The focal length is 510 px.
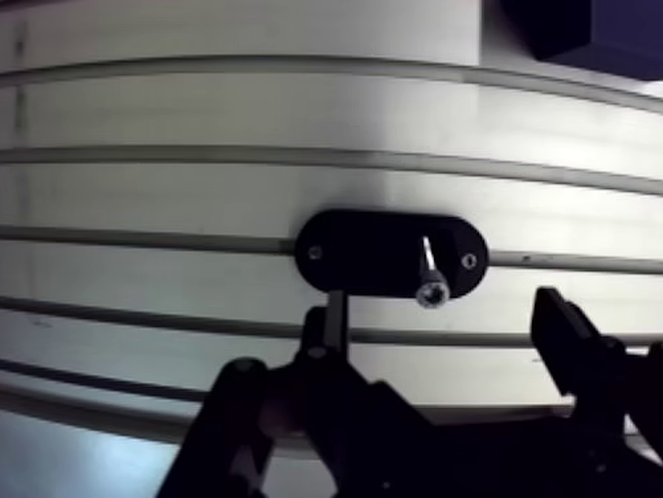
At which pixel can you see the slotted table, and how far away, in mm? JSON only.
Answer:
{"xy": [127, 186], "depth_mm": 276}

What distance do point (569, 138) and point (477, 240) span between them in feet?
0.262

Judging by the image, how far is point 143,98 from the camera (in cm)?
26.4

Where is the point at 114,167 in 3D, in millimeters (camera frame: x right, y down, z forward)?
(-126, -47, 274)

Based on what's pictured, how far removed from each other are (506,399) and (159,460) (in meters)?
0.230

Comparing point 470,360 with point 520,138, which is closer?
point 520,138

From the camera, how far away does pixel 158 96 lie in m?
0.263

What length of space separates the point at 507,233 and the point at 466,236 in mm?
27

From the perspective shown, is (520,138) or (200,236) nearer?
(520,138)

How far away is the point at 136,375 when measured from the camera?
0.997 ft

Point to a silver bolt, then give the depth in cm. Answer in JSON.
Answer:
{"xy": [429, 276], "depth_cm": 22.8}

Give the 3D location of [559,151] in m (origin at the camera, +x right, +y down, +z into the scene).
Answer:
(0.126, -0.055, 0.259)

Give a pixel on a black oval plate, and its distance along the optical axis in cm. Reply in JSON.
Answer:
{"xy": [359, 252], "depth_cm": 26.6}

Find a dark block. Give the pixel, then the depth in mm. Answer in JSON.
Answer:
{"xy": [616, 35], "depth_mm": 178}

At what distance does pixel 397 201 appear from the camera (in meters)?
0.271

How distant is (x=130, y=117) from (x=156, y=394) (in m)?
0.174

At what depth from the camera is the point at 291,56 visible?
259 millimetres

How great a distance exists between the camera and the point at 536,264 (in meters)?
0.279

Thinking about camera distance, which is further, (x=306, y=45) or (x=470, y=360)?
(x=470, y=360)

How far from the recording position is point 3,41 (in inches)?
10.12

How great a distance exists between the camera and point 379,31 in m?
0.250
